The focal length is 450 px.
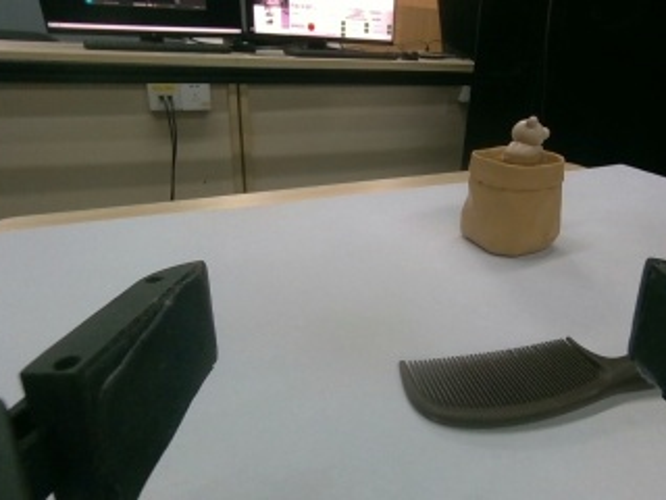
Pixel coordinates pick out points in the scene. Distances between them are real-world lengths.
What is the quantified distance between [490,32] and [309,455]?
1.421 metres

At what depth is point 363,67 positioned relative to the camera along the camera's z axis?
4.884ft

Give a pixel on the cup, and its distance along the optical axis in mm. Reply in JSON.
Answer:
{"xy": [510, 201], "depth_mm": 339}

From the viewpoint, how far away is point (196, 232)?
1.303 ft

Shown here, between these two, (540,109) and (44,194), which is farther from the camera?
(540,109)

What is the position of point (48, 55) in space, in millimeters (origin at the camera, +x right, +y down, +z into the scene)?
(-693, -478, 1176)

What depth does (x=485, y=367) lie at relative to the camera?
9.22 inches

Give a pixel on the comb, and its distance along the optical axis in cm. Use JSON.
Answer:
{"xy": [513, 382], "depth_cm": 22.1}

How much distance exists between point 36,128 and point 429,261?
4.163 feet

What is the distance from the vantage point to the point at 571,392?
21.1cm

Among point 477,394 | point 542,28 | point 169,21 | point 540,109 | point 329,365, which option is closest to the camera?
point 477,394

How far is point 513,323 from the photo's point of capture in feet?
0.913

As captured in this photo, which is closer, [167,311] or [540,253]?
[167,311]

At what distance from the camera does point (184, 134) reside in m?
1.412

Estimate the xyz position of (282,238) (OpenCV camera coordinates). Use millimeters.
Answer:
(-42, -10, 389)

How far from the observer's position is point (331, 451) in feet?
0.644

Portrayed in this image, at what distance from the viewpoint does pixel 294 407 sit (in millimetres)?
219

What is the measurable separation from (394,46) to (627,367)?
2.036 metres

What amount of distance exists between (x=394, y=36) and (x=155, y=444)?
204.5cm
